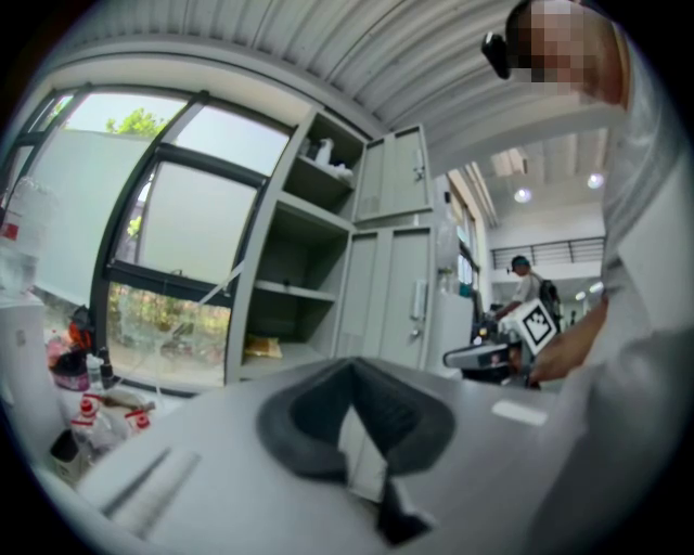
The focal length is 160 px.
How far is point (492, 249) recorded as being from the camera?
17.081 ft

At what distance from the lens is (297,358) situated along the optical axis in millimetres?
458

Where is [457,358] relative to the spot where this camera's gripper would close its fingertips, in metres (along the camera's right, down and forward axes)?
(0.161, 0.071, 0.102)

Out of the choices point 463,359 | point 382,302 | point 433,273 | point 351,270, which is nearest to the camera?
point 463,359

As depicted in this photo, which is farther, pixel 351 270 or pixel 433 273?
pixel 351 270

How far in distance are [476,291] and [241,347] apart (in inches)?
115.89

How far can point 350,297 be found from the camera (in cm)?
47.8

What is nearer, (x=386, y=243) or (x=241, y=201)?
(x=386, y=243)

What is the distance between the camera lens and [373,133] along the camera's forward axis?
4.096ft

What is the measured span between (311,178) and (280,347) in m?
0.651

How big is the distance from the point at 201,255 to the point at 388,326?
114.8cm

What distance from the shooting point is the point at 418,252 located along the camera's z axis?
15.85 inches

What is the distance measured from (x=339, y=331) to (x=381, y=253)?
0.842ft

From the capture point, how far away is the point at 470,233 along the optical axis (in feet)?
15.005

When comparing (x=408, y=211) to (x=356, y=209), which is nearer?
(x=408, y=211)

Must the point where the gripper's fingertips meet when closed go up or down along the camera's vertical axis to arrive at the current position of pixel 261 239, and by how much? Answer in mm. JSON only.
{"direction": "up", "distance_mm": 147}

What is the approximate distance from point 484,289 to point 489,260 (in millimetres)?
1387

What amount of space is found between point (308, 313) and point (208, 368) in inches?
33.95

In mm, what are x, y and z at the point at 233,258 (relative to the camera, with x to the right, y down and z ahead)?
(-753, -131, 943)

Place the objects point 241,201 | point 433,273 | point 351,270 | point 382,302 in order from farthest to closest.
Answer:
point 241,201 → point 351,270 → point 382,302 → point 433,273

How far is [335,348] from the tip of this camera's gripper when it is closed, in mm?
382

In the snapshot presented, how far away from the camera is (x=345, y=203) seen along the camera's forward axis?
0.640 meters

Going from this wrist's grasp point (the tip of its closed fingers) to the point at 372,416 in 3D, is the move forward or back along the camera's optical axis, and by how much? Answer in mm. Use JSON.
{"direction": "back", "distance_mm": 28}

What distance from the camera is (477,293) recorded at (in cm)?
219.6

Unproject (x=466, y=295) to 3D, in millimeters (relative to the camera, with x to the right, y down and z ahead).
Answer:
(1769, 255, 2125)

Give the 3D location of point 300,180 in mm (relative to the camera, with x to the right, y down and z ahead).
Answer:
(-192, -398, 592)

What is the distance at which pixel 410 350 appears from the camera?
14.05 inches
